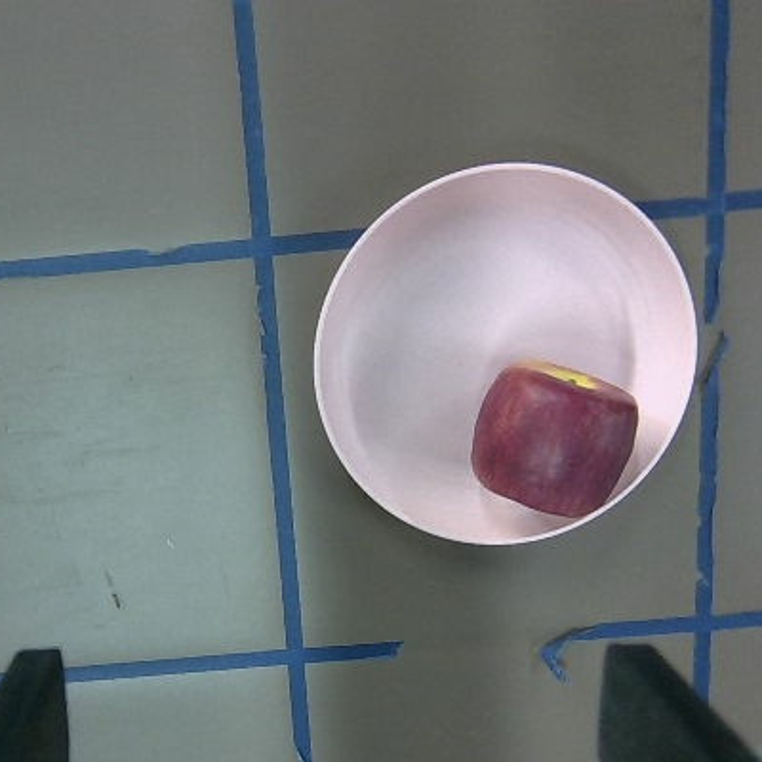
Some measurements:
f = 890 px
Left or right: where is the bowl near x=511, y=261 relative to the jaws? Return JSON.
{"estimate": "right"}
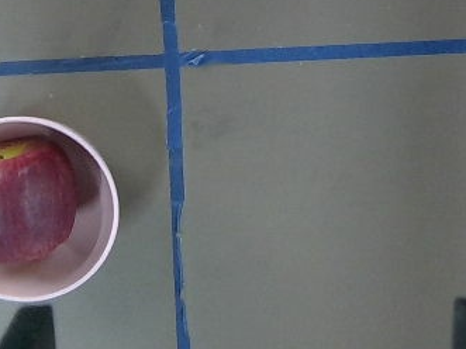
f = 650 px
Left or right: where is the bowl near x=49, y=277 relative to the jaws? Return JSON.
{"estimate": "left"}
